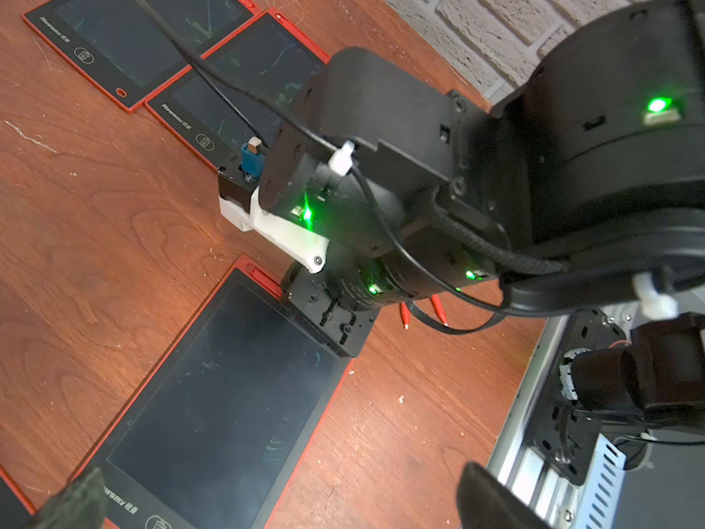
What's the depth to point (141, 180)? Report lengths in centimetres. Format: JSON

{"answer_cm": 31}

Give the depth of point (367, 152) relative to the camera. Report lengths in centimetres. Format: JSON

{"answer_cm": 14}

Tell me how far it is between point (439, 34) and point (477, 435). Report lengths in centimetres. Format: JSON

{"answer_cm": 52}

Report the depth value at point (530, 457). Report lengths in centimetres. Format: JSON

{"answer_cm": 40}

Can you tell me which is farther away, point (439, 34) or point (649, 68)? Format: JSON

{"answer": "point (439, 34)"}

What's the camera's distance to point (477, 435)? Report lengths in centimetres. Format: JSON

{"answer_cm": 38}

